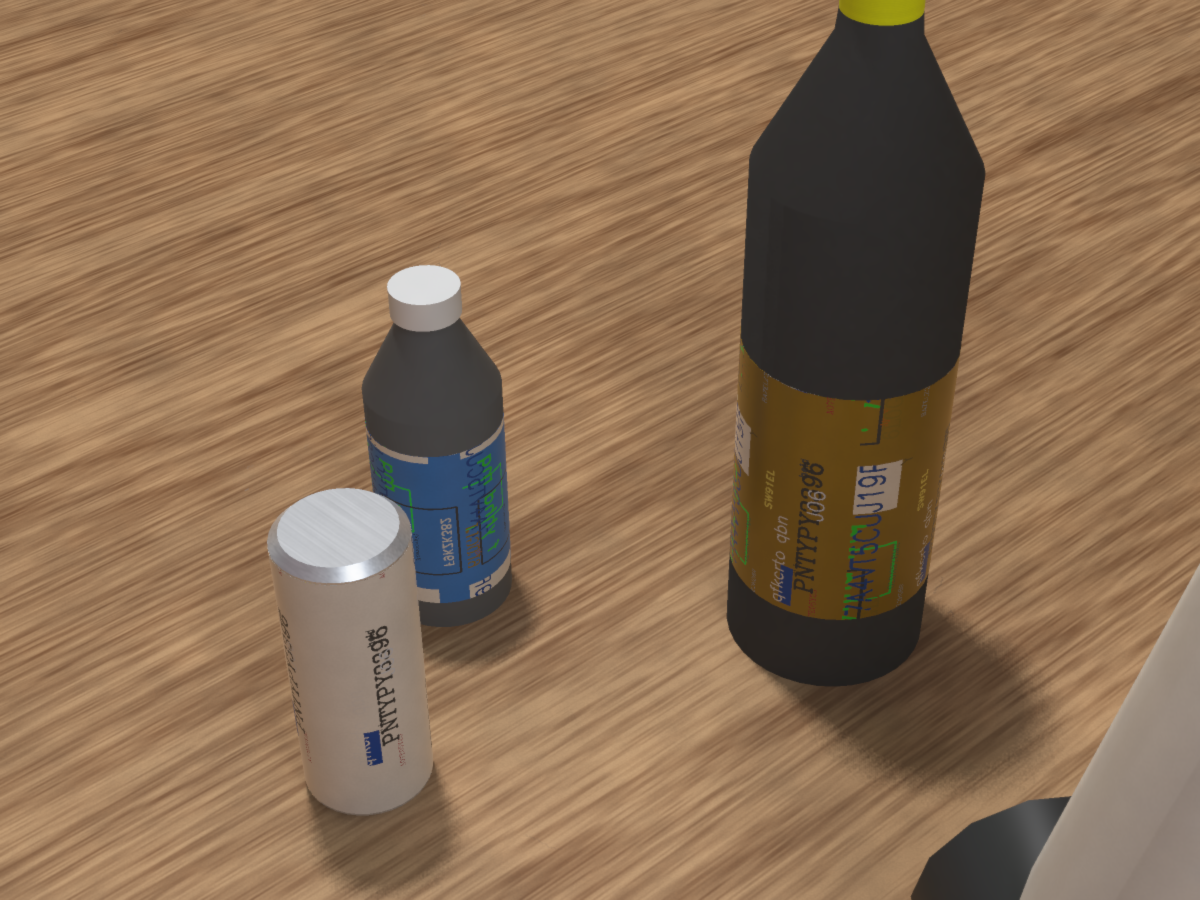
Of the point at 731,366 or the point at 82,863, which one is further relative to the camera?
the point at 731,366

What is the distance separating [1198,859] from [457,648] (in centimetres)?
45.1

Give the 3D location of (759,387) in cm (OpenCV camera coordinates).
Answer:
(6.3, -2.5, 70.4)

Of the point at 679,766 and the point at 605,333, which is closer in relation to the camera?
the point at 679,766

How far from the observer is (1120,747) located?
15.99 inches

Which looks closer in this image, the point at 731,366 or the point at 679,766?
the point at 679,766

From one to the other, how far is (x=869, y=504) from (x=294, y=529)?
22.8cm

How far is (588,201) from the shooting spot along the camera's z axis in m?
1.107

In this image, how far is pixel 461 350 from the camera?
2.424ft

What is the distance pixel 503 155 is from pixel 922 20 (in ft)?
1.831

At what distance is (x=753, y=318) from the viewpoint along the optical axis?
69.2 centimetres

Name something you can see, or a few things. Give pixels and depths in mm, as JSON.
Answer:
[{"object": "can", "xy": [353, 648], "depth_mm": 660}]

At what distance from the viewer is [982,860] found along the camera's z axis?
0.464 metres

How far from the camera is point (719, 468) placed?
898 millimetres

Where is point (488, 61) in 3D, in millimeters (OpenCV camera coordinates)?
(-79, -275, 1262)

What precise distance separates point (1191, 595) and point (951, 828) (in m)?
0.352

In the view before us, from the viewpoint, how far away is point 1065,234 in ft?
3.518

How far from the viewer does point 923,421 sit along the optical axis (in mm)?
699
